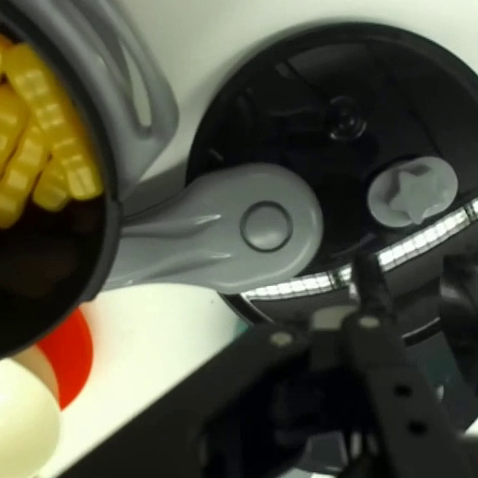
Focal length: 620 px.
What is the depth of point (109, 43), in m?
0.14
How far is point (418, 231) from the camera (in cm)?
23.9
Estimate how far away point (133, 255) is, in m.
0.21
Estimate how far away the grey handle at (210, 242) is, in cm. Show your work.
True size ~ 4.0 cm
Edge pixels: (195, 180), (222, 292)
Size in the image = sqrt((222 - 195)**2 + (292 - 180)**2) = 115 px
Depth = focal length * true size / size in the image = 620 * 4.0 / 115 = 21.6 cm
